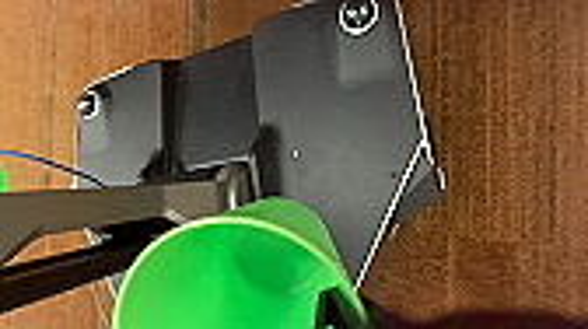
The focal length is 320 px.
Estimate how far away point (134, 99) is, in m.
0.597
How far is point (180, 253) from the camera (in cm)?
14.8
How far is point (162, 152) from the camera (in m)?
0.554
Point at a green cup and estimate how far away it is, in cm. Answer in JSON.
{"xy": [236, 271], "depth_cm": 18.1}
